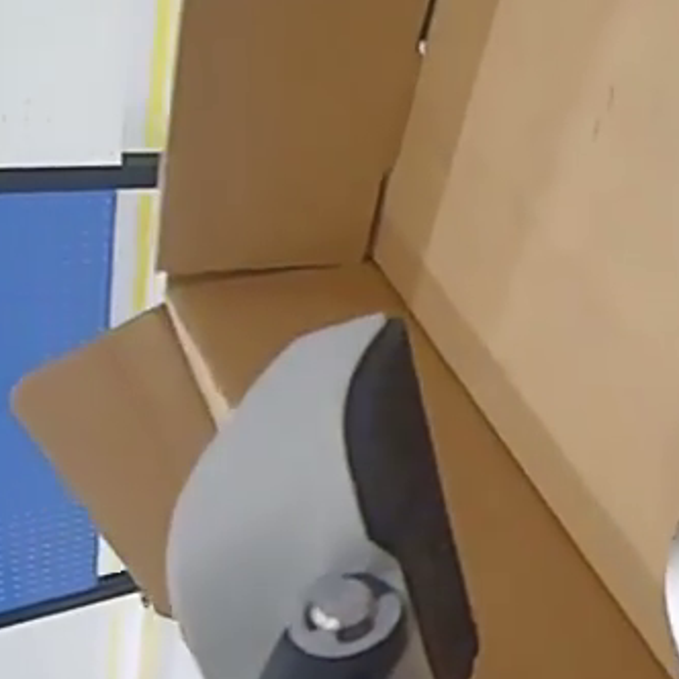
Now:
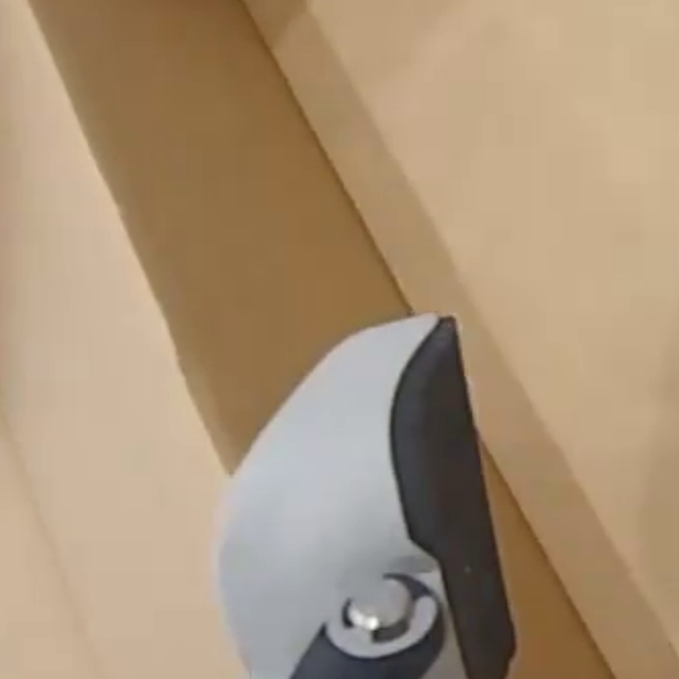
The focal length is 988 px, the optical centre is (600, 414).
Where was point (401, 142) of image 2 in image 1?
[520, 370]
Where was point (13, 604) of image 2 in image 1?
out of view
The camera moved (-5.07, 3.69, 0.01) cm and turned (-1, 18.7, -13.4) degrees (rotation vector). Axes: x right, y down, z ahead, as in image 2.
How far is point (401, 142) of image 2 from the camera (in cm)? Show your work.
In image 1: (520, 370)
Lens distortion: small
With the camera's turn undone = (520, 370) rotated by (1, -18.7, 13.4) degrees = (193, 290)
Disparity in x = 193 - 401 = -208 px
Pixels from centre = 193 - 600 = -407 px
Depth = (focal length · move right - pixels from centre · move ahead) / disparity = (988 · (-5.07) - (-407) · 0.01) / (-208) = (-5009.16 - (-4.07)) / (-208) = -5005.09 / (-208) = 24.1 cm
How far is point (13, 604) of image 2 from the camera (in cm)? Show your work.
In image 1: out of view, so can't triangulate
Depth ≈ 34.1 cm
